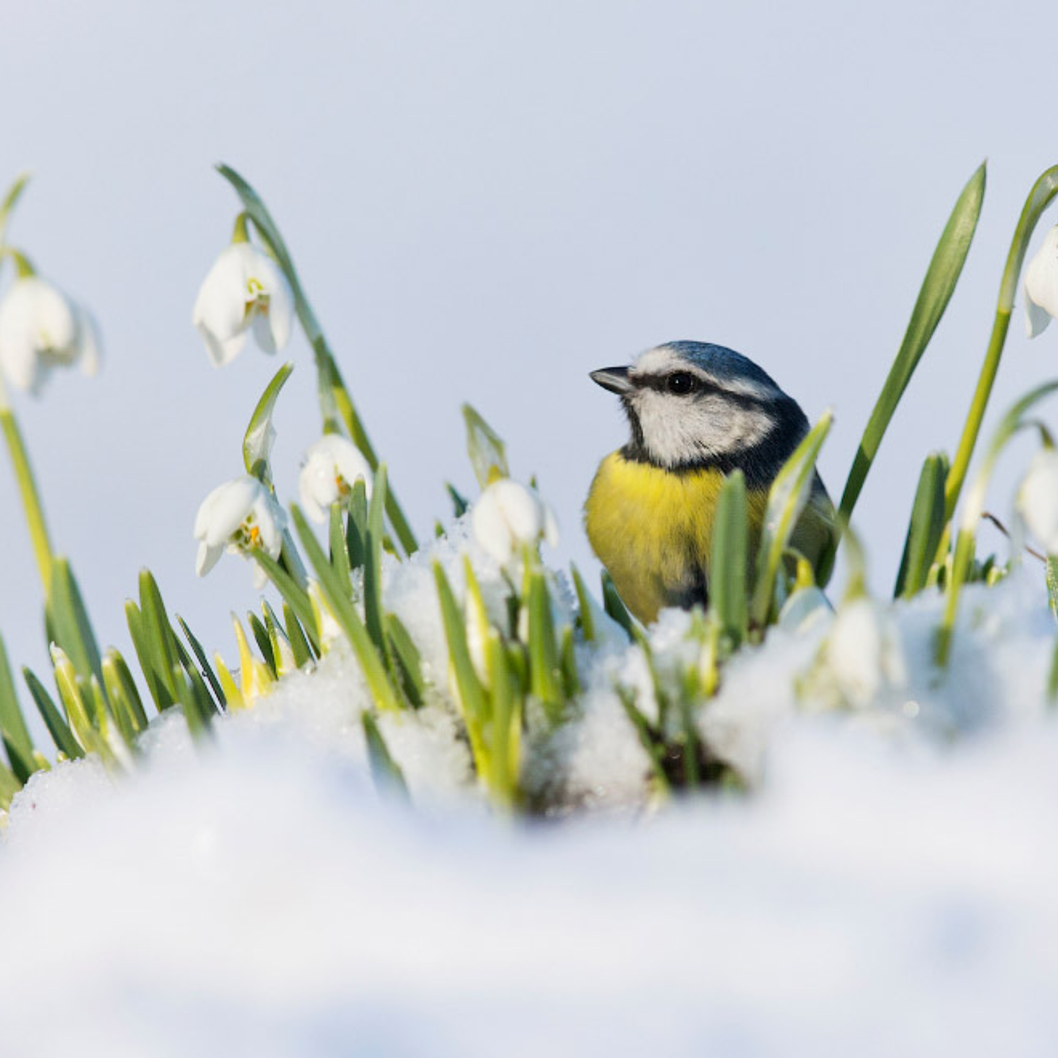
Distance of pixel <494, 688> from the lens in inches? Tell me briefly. The distance from the camera to pixel <494, 688> is 9.4 inches.
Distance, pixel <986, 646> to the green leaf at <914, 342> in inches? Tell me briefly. The estimated distance from the green leaf at <914, 342> to pixel <986, 646> is 2.6 inches.
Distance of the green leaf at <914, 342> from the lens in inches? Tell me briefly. From the viewpoint of this photo, the green leaf at <914, 342> is 11.5 inches away.
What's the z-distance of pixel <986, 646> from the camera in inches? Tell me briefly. Measured from the camera, pixel <986, 646> is 9.5 inches away.
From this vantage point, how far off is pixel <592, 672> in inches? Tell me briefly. The estimated depth of pixel <592, 672> from the camera is 9.9 inches.
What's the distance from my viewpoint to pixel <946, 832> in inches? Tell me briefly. Pixel <946, 832> has a depth from the camera of 8.7 inches.
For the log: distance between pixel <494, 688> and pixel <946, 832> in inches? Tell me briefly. As the crow flies, pixel <494, 688> to pixel <946, 832> is 2.1 inches.
